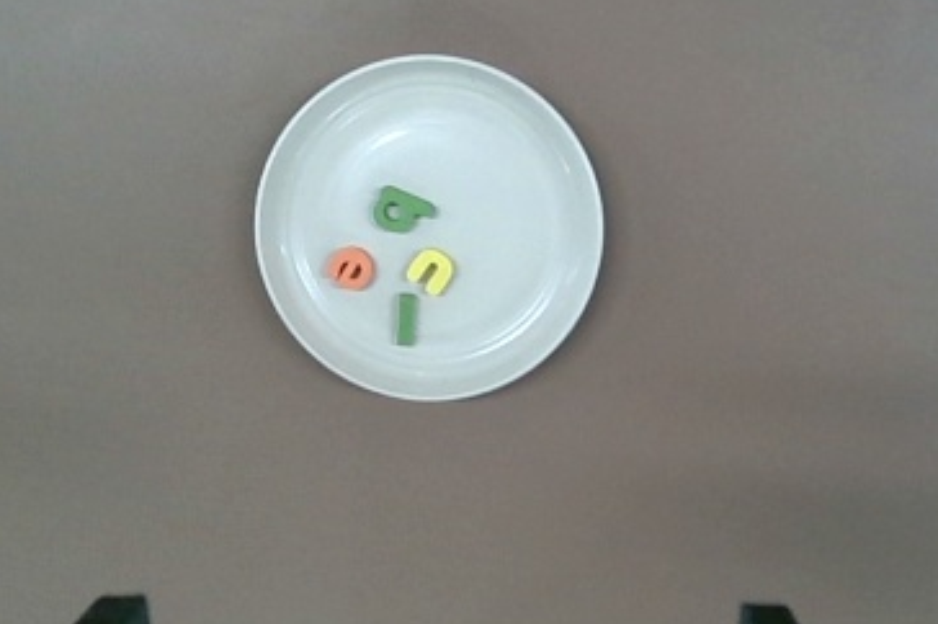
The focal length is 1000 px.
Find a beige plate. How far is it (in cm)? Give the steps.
Position in the image: (519, 150)
Endpoints: (253, 228), (604, 228)
Size in pixels = 604 - 253 = 351 px
Physical size: about 20.1 cm
Distance = focal length * physical size / size in pixels = 1000 * 20.1 / 351 = 57.3 cm
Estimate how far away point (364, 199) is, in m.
0.59
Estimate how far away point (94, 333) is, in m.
0.60
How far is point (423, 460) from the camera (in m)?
0.61
